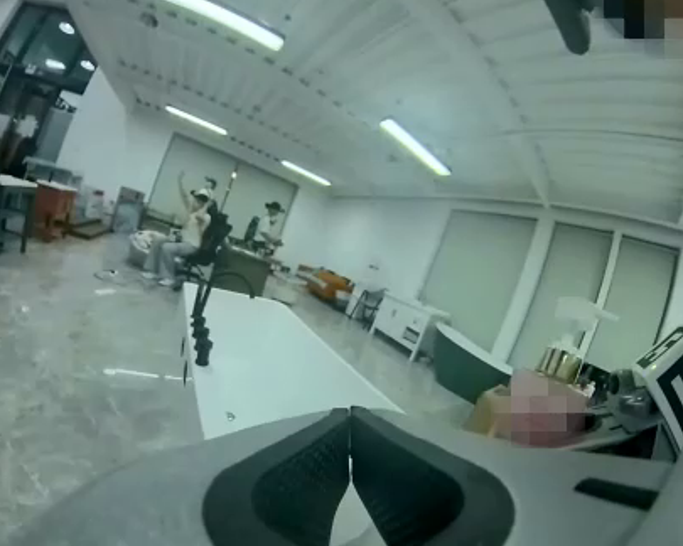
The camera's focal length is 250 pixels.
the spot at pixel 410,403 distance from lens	2.2 m
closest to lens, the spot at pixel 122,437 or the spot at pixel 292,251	The spot at pixel 122,437
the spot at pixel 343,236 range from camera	6.1 m
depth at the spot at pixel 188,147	5.1 m
